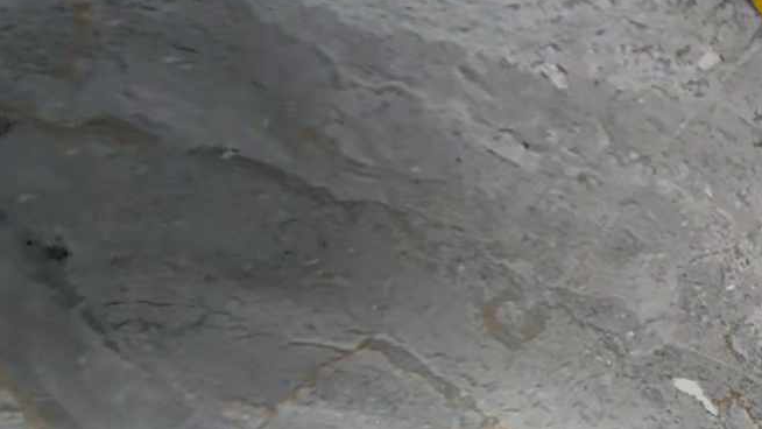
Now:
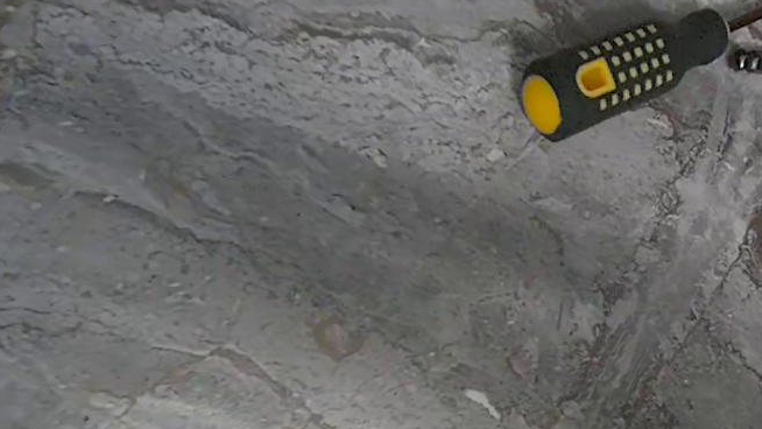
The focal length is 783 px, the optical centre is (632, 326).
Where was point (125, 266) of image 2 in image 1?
[252, 241]
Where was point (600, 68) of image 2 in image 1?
out of view
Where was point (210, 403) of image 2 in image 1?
[362, 409]
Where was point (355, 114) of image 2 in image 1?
[527, 18]
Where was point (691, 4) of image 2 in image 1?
out of view
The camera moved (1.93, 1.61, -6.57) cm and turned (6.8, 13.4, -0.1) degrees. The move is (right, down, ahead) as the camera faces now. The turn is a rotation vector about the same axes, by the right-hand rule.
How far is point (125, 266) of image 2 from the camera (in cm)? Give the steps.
Match in image 1: (252, 241)
Lens distortion: small
Corrected for the turn = (252, 241) rotated by (-6.8, -13.4, 0.1) degrees = (-5, 328)
Shift in x = -5 - 125 = -130 px
Pixels from centre = -5 - 632 = -637 px
Depth = (focal length * move right - pixels from centre * move ahead) / shift = (783 * 1.93 - (-637) * (-6.57)) / (-130) = (1511.19 - 4185.09) / (-130) = -2673.9 / (-130) = 20.6 cm
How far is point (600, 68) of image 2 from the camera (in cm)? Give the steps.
Match in image 1: out of view, so can't triangulate
Estimated depth ~ 25.9 cm
